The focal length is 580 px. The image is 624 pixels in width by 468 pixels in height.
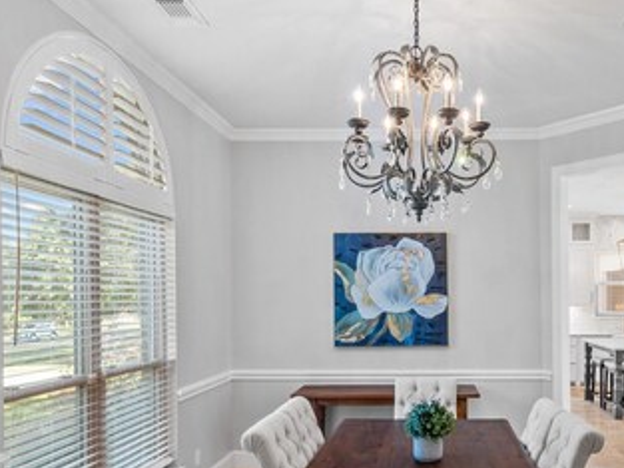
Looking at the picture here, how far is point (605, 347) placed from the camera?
6598 millimetres

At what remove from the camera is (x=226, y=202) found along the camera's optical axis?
16.8 ft

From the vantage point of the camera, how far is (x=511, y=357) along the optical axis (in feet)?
15.2

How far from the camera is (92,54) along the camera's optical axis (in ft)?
10.9

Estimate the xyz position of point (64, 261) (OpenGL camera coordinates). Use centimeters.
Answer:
(-115, -16, -307)

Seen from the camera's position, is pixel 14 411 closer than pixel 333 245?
Yes

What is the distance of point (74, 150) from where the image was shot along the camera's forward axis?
10.3 feet

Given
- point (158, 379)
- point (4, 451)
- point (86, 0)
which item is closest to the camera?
point (4, 451)

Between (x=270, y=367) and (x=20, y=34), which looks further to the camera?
(x=270, y=367)

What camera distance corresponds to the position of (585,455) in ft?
7.00

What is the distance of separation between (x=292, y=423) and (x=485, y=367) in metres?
2.41

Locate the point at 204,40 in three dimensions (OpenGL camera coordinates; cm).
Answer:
(-56, 106, -354)

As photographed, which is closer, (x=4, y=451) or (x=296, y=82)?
(x=4, y=451)

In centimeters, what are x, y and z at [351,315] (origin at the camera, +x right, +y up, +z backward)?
(36, -71, -494)

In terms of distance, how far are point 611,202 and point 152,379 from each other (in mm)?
6964

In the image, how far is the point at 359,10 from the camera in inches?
118

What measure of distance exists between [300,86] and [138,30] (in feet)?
3.44

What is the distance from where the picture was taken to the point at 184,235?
4.32m

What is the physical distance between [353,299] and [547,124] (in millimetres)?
2197

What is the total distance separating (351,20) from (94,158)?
1495 millimetres

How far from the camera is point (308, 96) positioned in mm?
4306

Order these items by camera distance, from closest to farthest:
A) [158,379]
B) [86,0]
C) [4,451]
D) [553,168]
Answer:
[4,451], [86,0], [158,379], [553,168]

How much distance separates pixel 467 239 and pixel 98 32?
3007 millimetres
